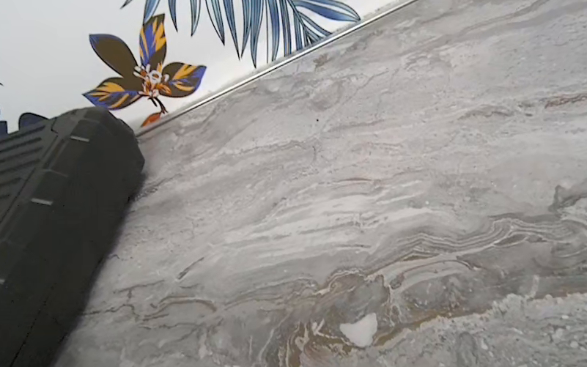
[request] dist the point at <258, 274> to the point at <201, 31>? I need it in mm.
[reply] 309 mm.
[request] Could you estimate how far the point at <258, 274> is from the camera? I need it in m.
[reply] 0.330 m.
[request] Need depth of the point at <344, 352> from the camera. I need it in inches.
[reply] 10.3 in.
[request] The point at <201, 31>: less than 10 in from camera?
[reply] Nope.
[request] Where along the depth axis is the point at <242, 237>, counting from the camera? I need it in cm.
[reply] 36.2 cm.
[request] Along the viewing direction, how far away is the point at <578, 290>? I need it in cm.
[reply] 23.3 cm.
